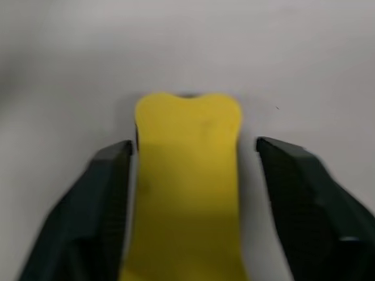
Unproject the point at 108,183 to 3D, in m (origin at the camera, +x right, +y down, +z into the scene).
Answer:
(-0.018, 0.010, 0.073)

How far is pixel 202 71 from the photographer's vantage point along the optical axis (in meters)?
0.132

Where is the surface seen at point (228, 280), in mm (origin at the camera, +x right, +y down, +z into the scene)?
(11, 37, 88)

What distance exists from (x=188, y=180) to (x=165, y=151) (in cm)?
1.2

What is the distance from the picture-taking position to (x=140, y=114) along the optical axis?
0.354 ft

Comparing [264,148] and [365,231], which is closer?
[365,231]

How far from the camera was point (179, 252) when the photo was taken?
9.0 cm

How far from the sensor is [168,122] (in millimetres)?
107

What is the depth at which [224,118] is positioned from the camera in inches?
4.34

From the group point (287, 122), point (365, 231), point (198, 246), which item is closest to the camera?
point (365, 231)

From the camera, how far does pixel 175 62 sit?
13.4 cm

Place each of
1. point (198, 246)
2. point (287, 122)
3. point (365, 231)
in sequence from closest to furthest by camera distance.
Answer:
point (365, 231) → point (198, 246) → point (287, 122)

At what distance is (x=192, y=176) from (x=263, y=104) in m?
0.046

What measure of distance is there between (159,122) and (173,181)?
0.069ft

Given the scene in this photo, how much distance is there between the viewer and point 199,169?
0.329 ft

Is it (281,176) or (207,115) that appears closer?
(281,176)

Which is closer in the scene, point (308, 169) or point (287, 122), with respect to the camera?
point (308, 169)

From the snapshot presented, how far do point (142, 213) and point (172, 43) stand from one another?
3.07 inches

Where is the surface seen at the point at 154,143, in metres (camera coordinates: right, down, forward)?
(-0.011, 0.001, 0.104)

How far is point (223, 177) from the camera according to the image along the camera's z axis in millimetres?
101

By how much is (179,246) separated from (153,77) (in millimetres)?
69

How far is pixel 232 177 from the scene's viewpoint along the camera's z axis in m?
0.101
